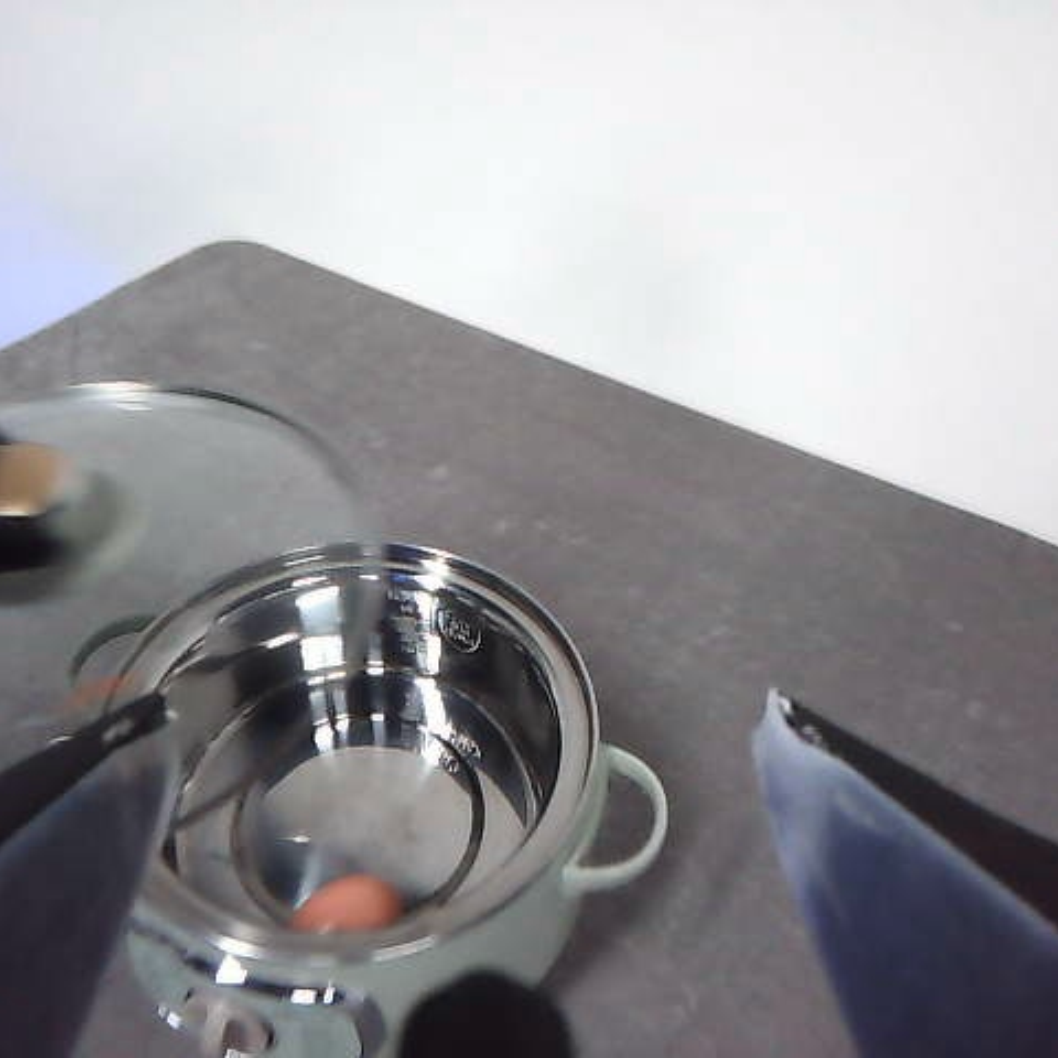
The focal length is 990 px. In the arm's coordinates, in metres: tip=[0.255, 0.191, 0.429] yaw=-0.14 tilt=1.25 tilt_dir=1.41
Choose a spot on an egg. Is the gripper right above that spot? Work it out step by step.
Egg: at (355, 902)
Spot straight below the gripper: below the image
Gap right in the image: about -0.029 m
Gap up in the image: about 0.156 m
Image right, in the arm's axes = (cos(yaw), sin(yaw)) = (cos(-0.14), sin(-0.14)) = (0.990, -0.140)
Image up, in the arm's axes = (-sin(yaw), cos(yaw)) = (0.140, 0.990)
Move = gap right * image right + gap up * image up = -0.029 * (0.990, -0.140) + 0.156 * (0.140, 0.990) = (-0.007, 0.159) m
Goal = tip + move = (0.255, 0.191) + (-0.007, 0.159) = (0.248, 0.350) m
Distance to move = sqrt((-0.007)^2 + 0.159^2) = 0.159 m
Lined up (within 0.02 m)? 0.159 >= 0.02, so no
